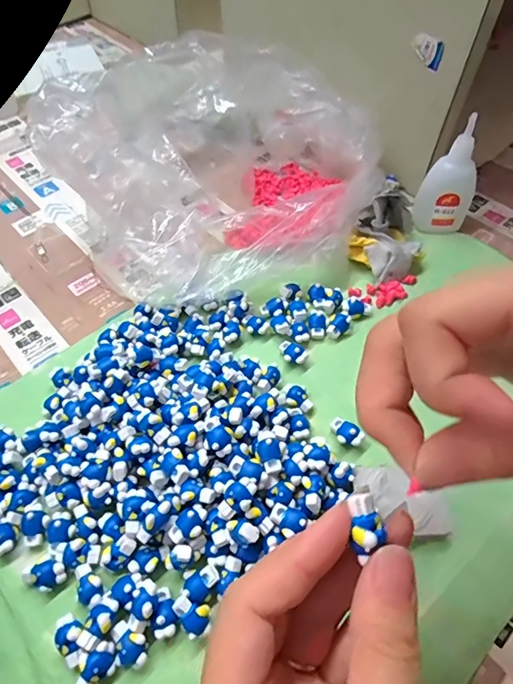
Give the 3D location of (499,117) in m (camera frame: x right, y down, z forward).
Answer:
(0.283, -0.262, 0.518)

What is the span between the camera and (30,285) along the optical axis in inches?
14.27

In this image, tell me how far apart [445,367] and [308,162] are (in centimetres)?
36.4

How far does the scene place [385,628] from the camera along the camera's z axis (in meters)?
0.13

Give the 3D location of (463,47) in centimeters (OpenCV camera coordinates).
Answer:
(15.6, -22.2, 33.6)

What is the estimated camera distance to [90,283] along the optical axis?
365 millimetres

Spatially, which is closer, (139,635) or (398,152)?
(139,635)

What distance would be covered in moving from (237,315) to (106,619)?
20.2cm

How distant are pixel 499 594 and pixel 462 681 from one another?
45mm

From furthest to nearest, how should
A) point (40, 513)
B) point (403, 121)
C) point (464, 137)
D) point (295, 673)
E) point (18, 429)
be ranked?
point (403, 121) → point (464, 137) → point (18, 429) → point (40, 513) → point (295, 673)

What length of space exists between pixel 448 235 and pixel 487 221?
4.7 cm

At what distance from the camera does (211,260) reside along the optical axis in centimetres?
32.7

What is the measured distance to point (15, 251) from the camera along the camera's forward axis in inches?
15.19

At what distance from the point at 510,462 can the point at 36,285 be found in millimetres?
352

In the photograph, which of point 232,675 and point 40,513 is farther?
point 40,513

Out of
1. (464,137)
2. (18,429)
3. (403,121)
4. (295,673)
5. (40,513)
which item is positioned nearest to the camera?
(295,673)

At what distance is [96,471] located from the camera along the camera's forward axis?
0.25 m

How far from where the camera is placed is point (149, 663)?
0.21m

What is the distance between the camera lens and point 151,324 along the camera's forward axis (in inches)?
12.72

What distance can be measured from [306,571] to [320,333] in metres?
0.21

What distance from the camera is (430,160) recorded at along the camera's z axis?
15.69 inches

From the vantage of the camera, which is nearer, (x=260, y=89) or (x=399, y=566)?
(x=399, y=566)

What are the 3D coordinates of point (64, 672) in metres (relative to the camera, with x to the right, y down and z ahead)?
(-0.091, 0.157, 0.211)
